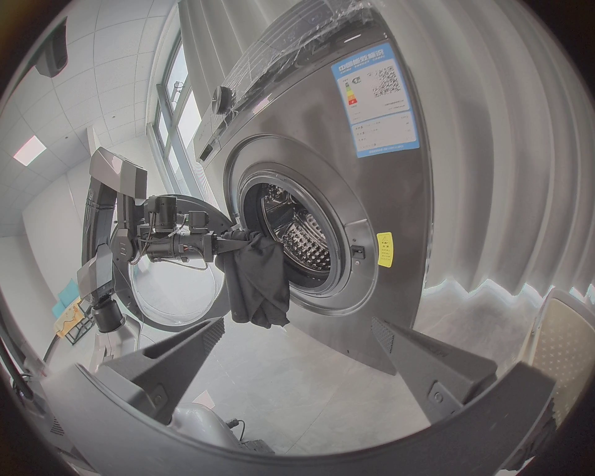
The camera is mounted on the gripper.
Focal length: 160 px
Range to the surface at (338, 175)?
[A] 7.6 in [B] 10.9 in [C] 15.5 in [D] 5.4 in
A
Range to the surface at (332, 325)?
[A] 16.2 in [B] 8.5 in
A
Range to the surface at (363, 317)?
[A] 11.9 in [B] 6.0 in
A
